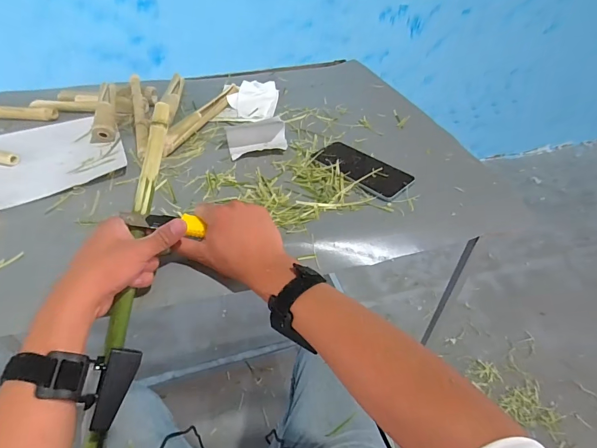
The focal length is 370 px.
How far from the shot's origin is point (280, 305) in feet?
1.255

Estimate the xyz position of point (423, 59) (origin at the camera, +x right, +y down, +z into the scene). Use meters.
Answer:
(0.572, -0.754, 1.701)

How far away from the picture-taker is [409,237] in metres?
0.486

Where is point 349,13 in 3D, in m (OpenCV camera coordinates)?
(0.192, -0.798, 1.401)

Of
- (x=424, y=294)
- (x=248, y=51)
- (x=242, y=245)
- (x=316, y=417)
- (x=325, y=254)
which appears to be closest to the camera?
(x=242, y=245)

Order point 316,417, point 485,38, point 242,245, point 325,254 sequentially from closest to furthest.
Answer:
point 242,245, point 325,254, point 316,417, point 485,38

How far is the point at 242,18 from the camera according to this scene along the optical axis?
4.230ft

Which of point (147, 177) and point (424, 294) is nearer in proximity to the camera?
point (147, 177)

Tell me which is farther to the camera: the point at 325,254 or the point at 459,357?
the point at 459,357

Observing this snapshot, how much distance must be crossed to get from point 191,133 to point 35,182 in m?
0.260

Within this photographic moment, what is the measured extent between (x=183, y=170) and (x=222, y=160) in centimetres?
6.7

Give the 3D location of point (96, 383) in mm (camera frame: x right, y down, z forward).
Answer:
(-184, 145, 333)

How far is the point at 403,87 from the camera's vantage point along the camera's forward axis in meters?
1.788

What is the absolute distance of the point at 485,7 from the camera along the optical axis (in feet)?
5.098

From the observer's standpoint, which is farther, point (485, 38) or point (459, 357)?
point (485, 38)

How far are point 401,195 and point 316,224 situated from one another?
5.69 inches

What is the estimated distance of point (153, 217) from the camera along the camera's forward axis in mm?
427

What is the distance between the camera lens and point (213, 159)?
625 mm

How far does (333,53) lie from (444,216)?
1.196 meters

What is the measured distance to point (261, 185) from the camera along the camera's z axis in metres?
0.568

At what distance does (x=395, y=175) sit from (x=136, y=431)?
0.575m

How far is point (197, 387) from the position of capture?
1.183m

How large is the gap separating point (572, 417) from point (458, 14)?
1578 mm
